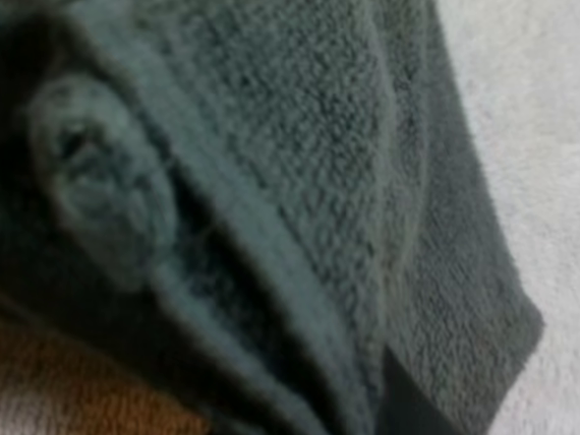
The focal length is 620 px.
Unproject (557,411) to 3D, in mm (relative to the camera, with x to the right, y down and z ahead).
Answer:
(107, 78, 250)

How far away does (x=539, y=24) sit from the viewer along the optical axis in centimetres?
23.7

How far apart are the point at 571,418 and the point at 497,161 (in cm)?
11.4

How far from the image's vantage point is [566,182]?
249mm

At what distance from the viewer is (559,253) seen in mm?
248

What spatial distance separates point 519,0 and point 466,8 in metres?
0.03

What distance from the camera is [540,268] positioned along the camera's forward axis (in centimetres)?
24.2

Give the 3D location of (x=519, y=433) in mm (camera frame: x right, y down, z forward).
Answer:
(87, 82, 236)

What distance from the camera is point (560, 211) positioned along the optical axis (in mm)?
248

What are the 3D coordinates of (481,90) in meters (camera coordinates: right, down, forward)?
(0.068, -0.045, 0.220)

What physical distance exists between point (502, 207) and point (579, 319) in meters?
0.07

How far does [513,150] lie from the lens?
0.23 m

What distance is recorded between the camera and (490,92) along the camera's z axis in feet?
0.73

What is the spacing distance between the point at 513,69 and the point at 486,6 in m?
0.03

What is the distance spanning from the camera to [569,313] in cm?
25.3

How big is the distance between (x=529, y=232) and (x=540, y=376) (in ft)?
0.19

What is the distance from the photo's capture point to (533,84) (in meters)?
0.24
